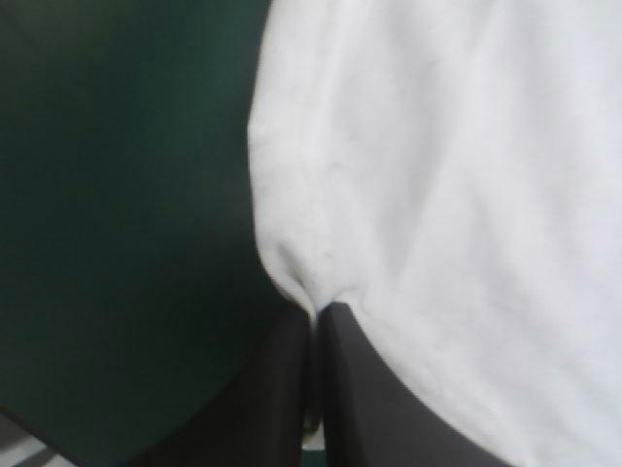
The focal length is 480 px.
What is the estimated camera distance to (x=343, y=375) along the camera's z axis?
8.5cm

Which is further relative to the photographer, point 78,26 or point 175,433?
point 78,26

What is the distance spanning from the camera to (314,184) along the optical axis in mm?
130

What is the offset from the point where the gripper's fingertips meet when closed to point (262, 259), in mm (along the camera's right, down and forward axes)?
(-14, -19, 11)

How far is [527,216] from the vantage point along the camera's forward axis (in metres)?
0.134

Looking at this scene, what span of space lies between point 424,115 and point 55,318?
0.389ft

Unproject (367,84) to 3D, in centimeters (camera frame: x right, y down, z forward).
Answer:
(1.5, -3.4, 12.8)

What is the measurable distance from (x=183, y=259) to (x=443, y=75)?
87mm

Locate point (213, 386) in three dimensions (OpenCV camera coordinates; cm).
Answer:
(-2.9, 5.2, 14.3)

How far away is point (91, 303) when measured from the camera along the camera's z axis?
13.9 cm

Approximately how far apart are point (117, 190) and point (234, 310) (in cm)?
4.7

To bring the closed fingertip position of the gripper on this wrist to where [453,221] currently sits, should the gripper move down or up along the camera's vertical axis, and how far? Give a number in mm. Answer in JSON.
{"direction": "up", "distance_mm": 29}

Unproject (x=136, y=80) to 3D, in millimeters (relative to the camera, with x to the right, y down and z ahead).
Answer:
(-45, -34, 127)

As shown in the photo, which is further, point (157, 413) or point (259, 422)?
point (157, 413)

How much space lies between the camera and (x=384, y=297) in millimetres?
137

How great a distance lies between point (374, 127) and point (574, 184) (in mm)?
56

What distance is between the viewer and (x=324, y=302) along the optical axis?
124mm

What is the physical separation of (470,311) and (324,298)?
45 mm

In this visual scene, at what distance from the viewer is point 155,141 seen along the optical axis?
0.130 metres

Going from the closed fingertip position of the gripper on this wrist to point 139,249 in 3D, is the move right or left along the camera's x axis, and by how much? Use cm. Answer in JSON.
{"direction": "left", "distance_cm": 4.9}

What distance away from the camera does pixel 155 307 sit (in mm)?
139

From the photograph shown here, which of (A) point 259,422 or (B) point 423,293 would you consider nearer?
(A) point 259,422

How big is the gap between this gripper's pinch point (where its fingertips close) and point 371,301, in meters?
0.023

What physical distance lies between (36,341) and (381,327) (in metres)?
0.100

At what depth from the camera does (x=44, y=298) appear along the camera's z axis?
13.8cm
